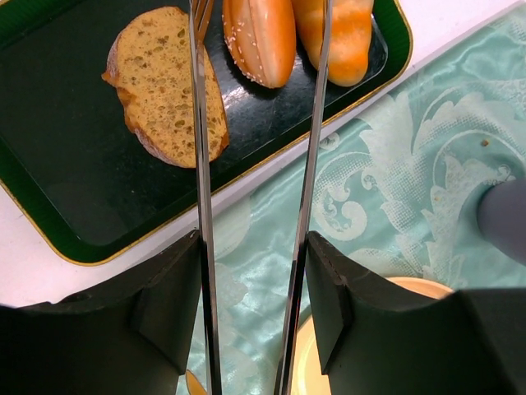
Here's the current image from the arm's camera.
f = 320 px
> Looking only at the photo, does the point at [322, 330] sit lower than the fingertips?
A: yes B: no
A
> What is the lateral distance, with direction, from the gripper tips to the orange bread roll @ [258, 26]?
Right 0.2 cm.
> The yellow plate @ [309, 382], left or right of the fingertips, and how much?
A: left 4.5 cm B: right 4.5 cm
B
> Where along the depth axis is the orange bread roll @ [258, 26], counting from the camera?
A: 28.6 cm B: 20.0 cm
B
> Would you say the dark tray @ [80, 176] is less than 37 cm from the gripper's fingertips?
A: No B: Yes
B
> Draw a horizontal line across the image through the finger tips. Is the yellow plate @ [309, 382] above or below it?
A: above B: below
B
